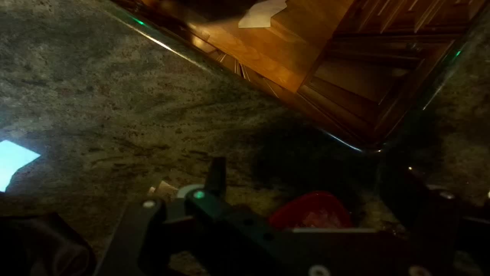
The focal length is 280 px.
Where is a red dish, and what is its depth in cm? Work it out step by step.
Position in the image: (316, 211)
Edges: (276, 210), (346, 209)
Apparent span = sqrt((346 - 276)^2 + (210 - 209)^2) = 70 px
Actual span: about 13.3 cm
Depth = focal length * actual span / apparent span = 280 * 13.3 / 70 = 53.2 cm
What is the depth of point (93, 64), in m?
0.438
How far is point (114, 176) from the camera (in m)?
0.501
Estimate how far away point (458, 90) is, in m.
0.480
